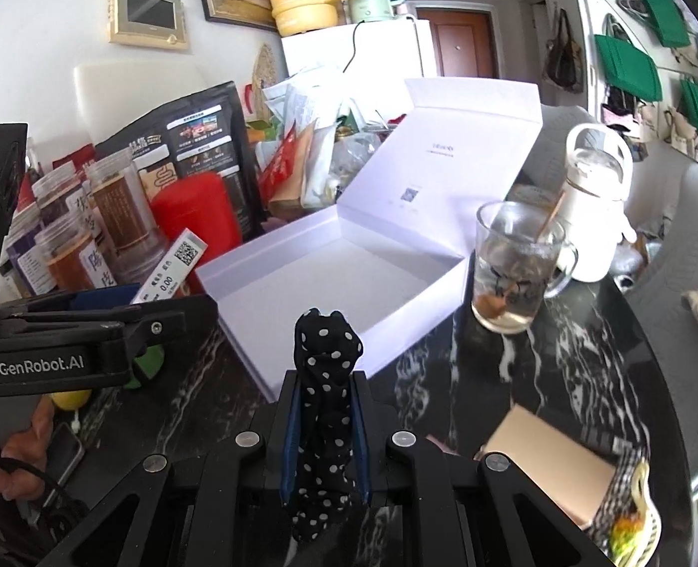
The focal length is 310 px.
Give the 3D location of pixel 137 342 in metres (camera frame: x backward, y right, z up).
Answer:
(-0.087, -0.073, -0.020)

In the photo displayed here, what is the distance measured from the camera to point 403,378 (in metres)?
0.259

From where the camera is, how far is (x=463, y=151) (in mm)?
349

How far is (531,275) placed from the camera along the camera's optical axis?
8.96 inches

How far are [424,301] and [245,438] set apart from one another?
22.0 centimetres

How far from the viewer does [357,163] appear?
0.444 m

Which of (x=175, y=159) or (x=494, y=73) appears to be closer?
(x=175, y=159)

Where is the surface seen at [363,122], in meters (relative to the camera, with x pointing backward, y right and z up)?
(-0.678, 0.041, 0.392)

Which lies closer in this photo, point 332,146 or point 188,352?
point 188,352

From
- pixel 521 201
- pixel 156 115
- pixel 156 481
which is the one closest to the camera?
pixel 156 481

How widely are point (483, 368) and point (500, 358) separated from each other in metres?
0.022

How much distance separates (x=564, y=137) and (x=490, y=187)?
0.482 metres

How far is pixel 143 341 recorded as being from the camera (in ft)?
0.308

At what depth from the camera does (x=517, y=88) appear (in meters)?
0.284

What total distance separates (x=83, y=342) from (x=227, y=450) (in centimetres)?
5.4

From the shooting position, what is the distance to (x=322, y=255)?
0.431 metres

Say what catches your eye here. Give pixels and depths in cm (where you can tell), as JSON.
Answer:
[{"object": "fridge", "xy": [357, 52], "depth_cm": 81.3}, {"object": "red canister", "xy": [196, 217], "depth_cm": 32.3}, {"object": "glass mug", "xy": [512, 267]}]

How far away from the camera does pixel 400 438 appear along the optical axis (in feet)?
0.238
